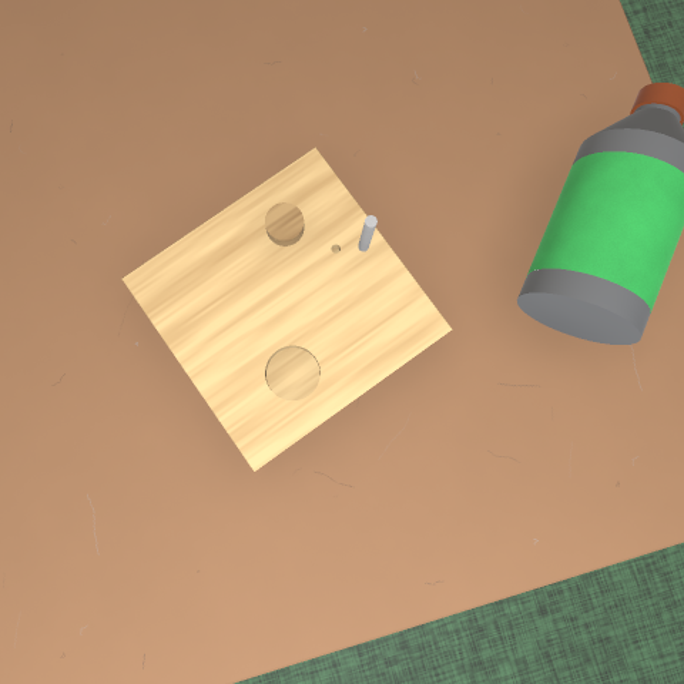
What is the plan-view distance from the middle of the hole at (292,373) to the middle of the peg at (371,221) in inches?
3.5
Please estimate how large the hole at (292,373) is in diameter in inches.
1.3
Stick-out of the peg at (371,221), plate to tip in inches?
1.9
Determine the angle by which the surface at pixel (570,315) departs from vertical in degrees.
0
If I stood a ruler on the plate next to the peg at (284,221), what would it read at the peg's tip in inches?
0.5
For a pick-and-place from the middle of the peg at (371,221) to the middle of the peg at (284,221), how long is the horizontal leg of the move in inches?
2.0
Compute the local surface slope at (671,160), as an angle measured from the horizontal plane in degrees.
8
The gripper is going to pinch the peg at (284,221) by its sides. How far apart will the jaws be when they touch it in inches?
0.9
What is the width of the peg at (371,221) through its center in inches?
0.3
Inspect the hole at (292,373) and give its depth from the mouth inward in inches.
0.4
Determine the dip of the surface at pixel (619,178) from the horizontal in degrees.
28
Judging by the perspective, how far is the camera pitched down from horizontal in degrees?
82
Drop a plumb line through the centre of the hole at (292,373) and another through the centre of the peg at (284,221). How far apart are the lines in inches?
3.5
